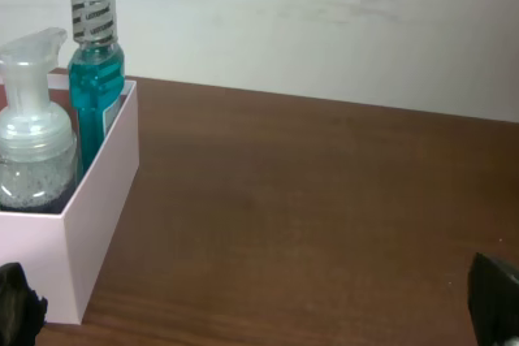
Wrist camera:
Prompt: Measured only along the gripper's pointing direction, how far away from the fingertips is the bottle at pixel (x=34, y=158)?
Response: 13.3 cm

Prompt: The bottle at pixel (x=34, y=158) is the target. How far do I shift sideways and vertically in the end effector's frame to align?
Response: Left: 11.0 cm, down: 3.9 cm

